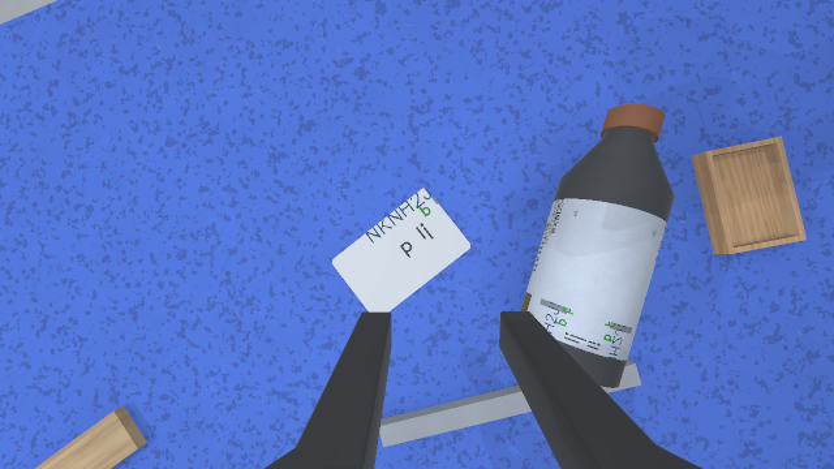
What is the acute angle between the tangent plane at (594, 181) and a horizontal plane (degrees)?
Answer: approx. 43°
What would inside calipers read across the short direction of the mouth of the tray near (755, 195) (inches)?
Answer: approx. 1.6 inches
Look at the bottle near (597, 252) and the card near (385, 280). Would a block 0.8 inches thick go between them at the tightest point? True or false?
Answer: true
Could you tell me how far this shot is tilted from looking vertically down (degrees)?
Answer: approx. 3°
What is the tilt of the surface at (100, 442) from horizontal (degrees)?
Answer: approx. 0°
